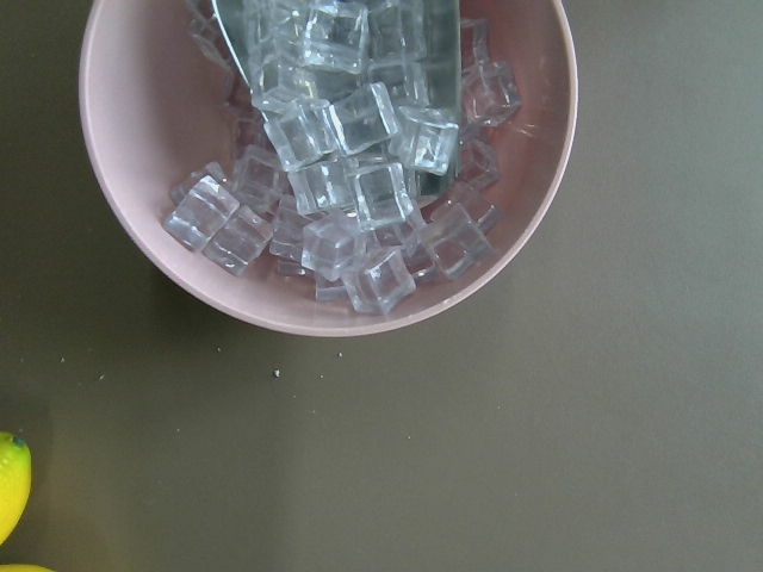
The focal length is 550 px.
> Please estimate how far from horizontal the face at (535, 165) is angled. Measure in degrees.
79
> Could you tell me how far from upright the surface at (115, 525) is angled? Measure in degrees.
90
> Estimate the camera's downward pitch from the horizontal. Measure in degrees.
88
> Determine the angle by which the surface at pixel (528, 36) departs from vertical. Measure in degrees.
12
